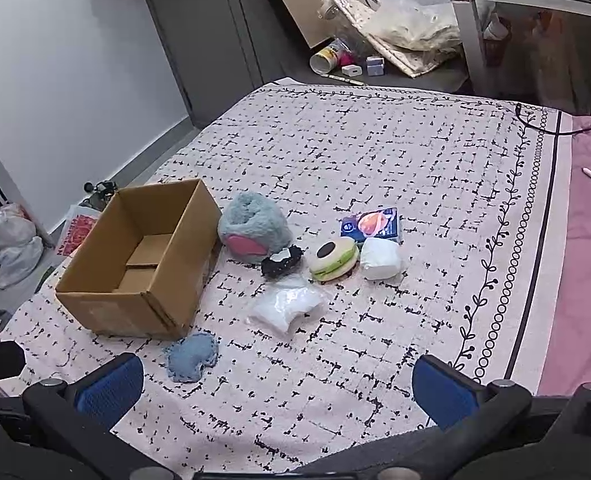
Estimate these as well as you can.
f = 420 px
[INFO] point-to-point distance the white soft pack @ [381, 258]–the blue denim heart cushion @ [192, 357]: 23.1 centimeters
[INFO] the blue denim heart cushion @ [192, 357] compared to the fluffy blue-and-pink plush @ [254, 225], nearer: the blue denim heart cushion
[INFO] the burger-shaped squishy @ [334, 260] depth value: 46.0 centimeters
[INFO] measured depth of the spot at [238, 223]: 52.2 centimeters
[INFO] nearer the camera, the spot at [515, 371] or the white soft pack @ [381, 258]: the spot at [515, 371]
